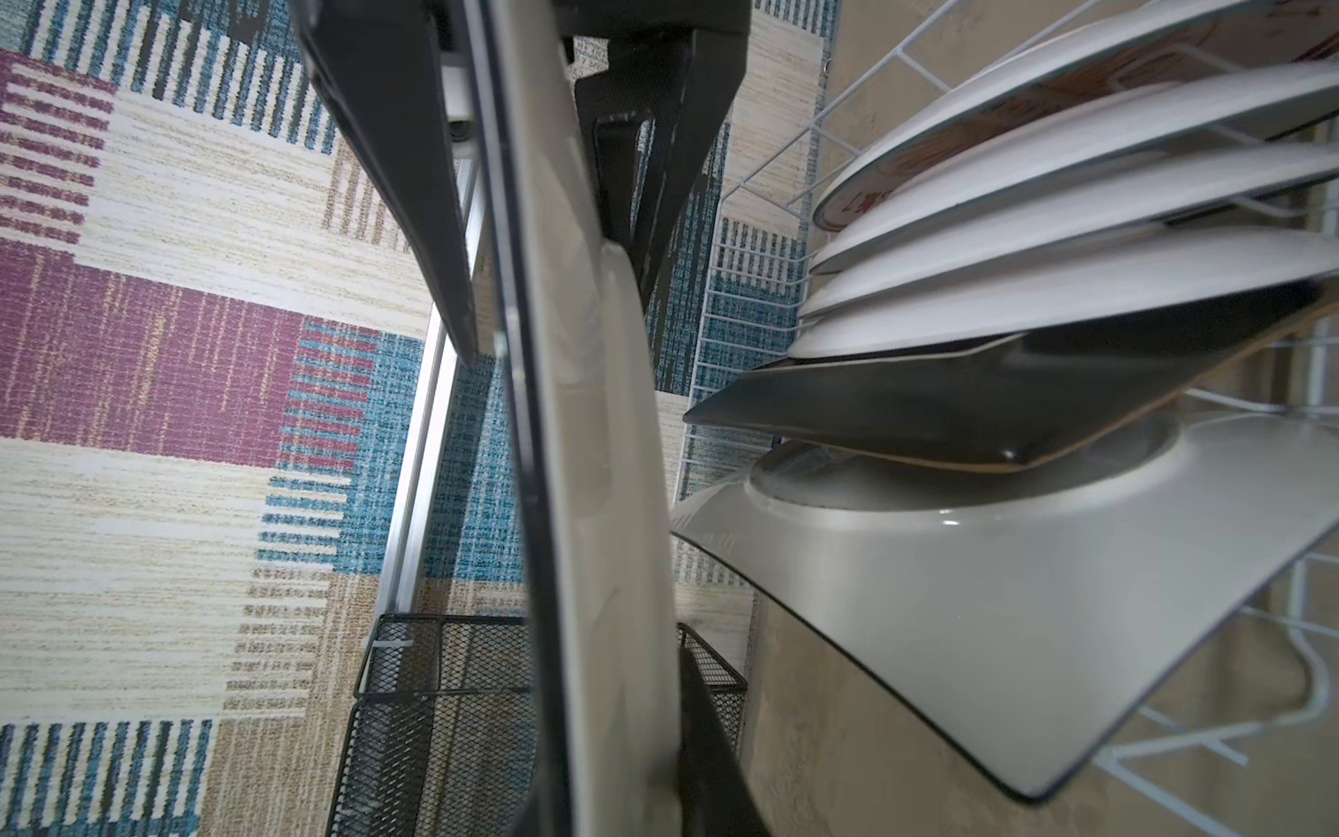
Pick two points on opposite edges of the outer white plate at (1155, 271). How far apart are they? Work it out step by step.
True span ≈ 2.1 cm
Edges: (1057, 257), (1068, 322)
Span in pixels = sqrt((1068 - 1057)^2 + (322 - 257)^2) = 66 px
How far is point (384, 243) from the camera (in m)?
0.45
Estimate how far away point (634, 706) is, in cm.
6.6
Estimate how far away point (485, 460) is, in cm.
48.2
